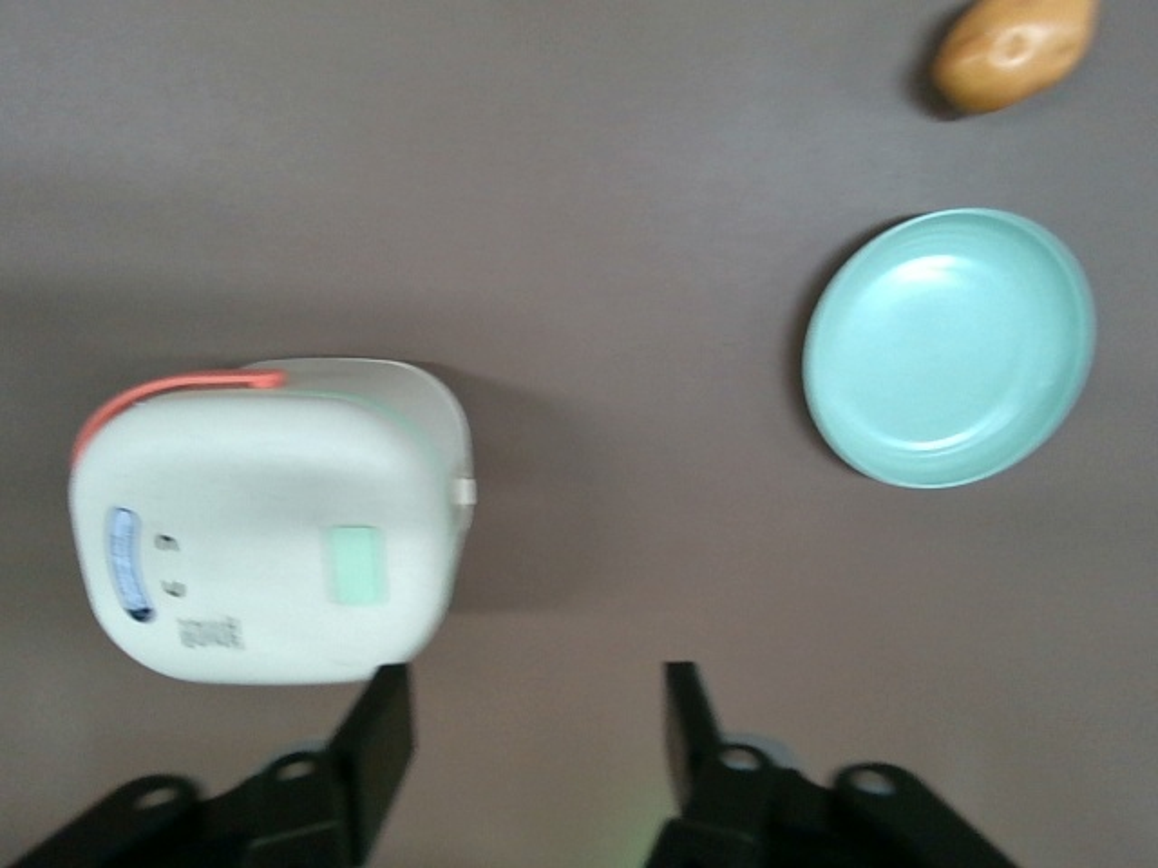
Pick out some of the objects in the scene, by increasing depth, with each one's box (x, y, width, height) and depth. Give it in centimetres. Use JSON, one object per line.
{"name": "brown potato", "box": [932, 0, 166, 114], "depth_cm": 41.1}
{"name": "turquoise plate", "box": [803, 210, 292, 278], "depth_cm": 50.2}

